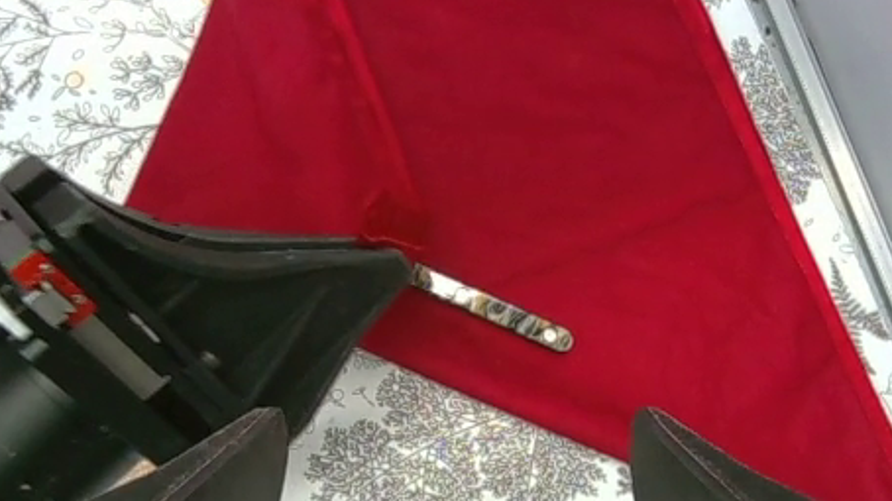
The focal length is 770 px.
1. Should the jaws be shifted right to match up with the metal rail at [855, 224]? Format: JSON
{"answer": true}
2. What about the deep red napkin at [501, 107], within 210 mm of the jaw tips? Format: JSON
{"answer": false}
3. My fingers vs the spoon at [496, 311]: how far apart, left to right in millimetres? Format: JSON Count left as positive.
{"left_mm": -17}
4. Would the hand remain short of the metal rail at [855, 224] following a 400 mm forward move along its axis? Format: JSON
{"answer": false}
